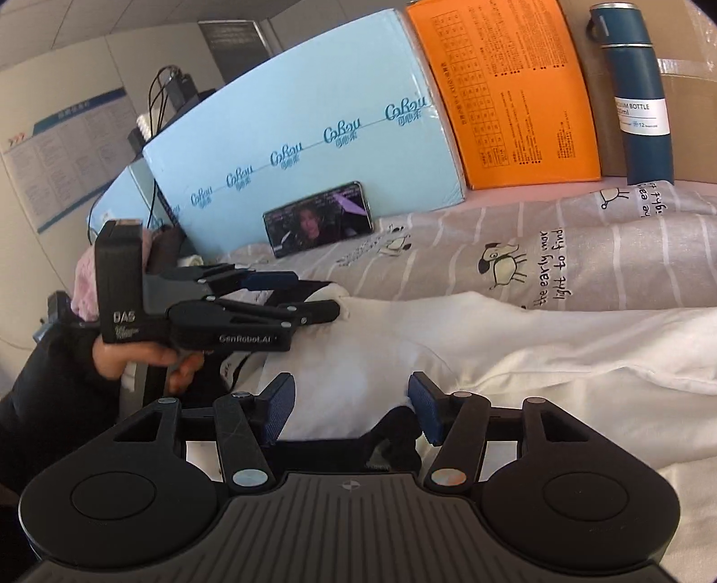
### How far from the camera would you say the spot at pixel (338, 276) is? (Unit: cm) Round it. Answer in JSON.
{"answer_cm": 34}

### In this image, which is closer: the spot at pixel (89, 102) or the spot at pixel (382, 35)? Answer in JSON.
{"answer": "spot at pixel (382, 35)"}

### For this image, is the spot at pixel (208, 162) less than 26 centimetres away from the camera? Answer in JSON.
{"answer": false}

### Tell me the distance between the camera and the spot at pixel (608, 377). (Unit: cm) Round it. Answer in JSON.
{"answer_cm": 13}

### Please report the distance between the lens and the spot at pixel (353, 341). (Unit: cm) Round it. Answer in JSON.
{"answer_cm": 23}

### What's the z-distance of the spot at pixel (492, 290) from the camera? (Unit: cm) Round it. Answer in JSON.
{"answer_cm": 24}

### Based on this photo, what's the distance between the spot at pixel (208, 162) and the spot at pixel (492, 290)? (Unit: cm) Round it. Answer in JSON.
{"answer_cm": 44}

